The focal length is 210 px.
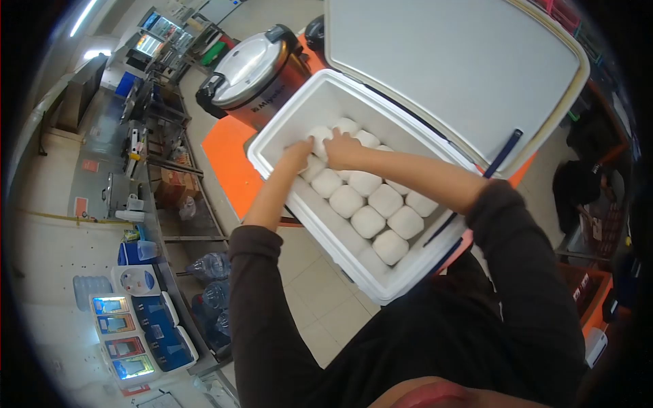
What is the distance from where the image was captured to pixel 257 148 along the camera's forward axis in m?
0.506

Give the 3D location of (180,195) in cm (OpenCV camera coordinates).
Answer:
(-163.3, -15.4, 191.5)

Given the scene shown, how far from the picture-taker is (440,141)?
13.60 inches

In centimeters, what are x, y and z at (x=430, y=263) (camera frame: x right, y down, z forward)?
(18.6, 9.6, 33.4)

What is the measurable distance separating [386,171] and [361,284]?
21.2 cm

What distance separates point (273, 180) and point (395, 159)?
228mm

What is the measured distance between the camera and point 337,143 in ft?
1.274

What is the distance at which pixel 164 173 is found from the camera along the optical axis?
5.755ft

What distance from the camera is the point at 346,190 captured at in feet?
1.876

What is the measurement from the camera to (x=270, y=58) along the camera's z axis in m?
0.546

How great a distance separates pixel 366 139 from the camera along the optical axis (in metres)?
0.566

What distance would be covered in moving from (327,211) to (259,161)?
239 millimetres

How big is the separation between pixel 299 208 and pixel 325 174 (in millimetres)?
215

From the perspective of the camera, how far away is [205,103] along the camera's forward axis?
635mm

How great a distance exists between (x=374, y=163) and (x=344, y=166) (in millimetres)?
65

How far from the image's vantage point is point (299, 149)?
0.467 metres

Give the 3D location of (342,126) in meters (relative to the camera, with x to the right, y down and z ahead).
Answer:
(0.050, -0.255, 0.607)
